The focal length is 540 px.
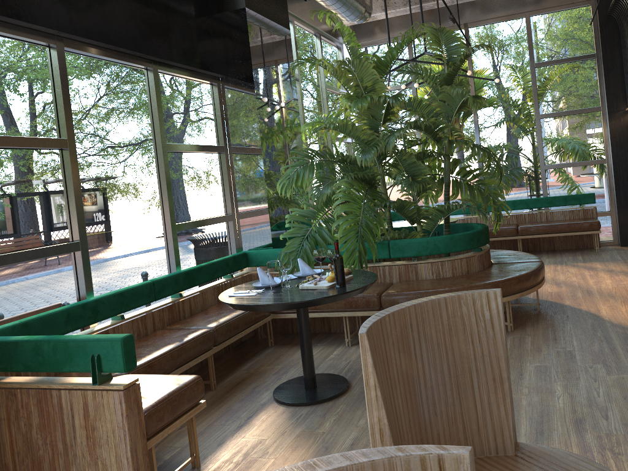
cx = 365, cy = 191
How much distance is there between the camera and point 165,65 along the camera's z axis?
4.76 meters

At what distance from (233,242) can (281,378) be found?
1835 millimetres

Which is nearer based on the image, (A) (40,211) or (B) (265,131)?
(A) (40,211)

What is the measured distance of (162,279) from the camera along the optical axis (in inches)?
167

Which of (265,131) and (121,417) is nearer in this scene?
(121,417)

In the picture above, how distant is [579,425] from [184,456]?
2168mm

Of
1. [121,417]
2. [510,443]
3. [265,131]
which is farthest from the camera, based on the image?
[265,131]

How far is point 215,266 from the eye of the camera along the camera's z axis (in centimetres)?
494

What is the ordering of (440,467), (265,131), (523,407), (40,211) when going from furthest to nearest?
(265,131), (40,211), (523,407), (440,467)

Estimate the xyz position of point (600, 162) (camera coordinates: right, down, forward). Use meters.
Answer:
(3.61, -0.45, 8.40)

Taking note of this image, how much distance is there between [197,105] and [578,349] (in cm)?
397

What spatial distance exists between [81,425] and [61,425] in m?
0.12

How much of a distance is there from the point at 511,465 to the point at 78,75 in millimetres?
3850

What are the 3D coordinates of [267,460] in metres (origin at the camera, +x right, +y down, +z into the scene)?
(-0.52, 1.43, 2.90)

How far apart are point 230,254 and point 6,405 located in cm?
296

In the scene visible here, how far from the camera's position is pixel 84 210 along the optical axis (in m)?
3.84

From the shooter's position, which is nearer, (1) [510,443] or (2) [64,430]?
(1) [510,443]

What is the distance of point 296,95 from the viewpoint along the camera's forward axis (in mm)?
6414

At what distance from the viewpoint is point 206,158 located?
531 cm

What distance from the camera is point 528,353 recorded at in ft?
13.4

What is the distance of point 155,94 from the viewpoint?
4604 millimetres

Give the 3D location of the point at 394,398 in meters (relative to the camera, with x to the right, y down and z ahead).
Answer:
(0.07, 0.47, 1.22)

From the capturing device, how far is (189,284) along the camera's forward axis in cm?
455
